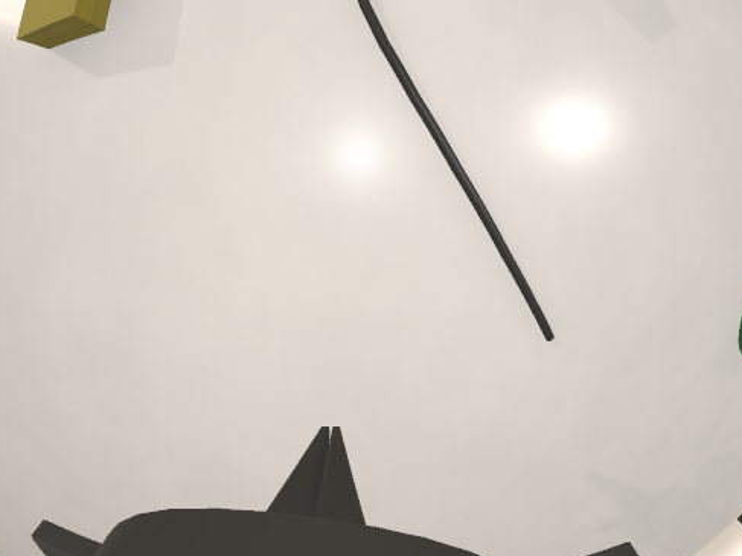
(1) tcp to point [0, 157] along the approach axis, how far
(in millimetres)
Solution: 75 millimeters
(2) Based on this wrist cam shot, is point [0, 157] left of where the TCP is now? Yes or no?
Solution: yes
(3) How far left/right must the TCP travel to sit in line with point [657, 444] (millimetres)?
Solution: 254 millimeters to the right
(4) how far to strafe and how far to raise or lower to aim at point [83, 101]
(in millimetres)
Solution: 140 millimeters to the left; 121 millimeters up
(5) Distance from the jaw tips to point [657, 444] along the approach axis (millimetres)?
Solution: 101 millimeters
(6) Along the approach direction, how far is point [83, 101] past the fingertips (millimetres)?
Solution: 78 millimeters
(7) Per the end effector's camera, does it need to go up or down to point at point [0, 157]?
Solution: up
